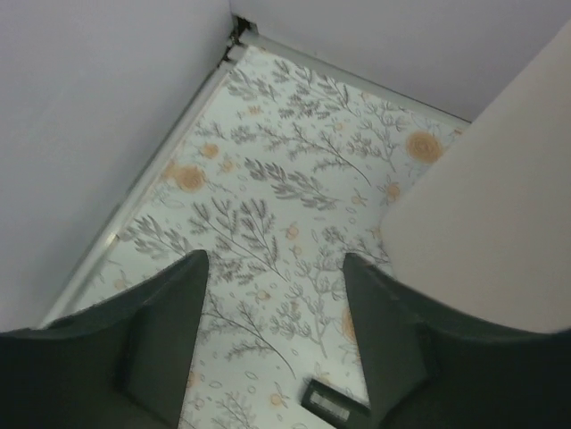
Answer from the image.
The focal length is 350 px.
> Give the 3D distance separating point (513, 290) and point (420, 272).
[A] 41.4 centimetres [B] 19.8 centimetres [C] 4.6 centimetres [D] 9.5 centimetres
[D]
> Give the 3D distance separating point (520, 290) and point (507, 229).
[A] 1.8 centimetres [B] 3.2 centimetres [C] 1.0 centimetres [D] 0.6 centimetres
[B]
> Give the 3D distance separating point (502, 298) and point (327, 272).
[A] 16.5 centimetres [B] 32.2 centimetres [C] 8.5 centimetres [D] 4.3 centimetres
[A]
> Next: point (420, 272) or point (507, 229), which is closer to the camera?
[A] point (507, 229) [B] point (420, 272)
[A]
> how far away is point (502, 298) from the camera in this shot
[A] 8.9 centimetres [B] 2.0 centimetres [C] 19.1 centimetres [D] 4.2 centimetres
[C]
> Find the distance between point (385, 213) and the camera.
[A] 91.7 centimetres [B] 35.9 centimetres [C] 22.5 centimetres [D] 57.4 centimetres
[B]
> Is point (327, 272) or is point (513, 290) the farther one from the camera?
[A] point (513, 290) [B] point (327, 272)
[B]
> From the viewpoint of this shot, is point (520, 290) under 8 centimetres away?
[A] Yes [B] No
[B]
